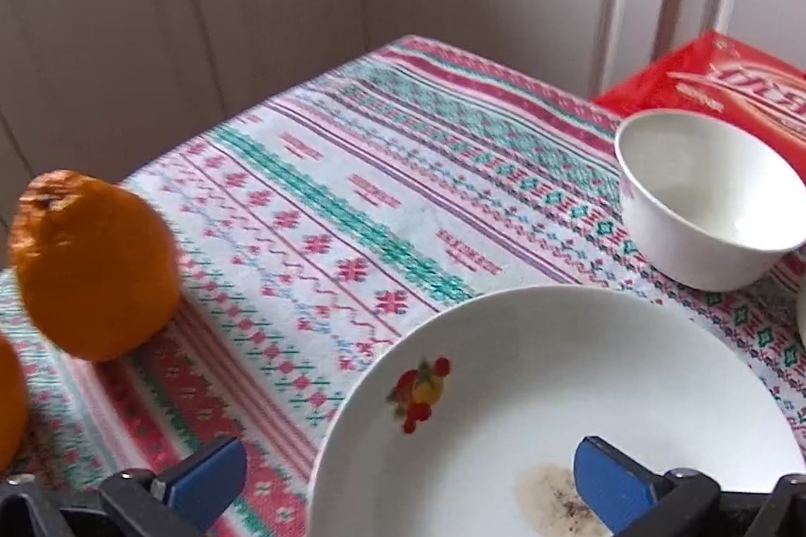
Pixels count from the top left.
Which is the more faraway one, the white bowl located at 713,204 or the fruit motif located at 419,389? the white bowl
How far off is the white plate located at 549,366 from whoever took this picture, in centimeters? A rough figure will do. approx. 21 centimeters
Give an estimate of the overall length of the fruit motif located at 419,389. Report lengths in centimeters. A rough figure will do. approx. 3 centimeters
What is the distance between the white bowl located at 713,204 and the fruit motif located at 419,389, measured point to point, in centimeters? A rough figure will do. approx. 21 centimeters
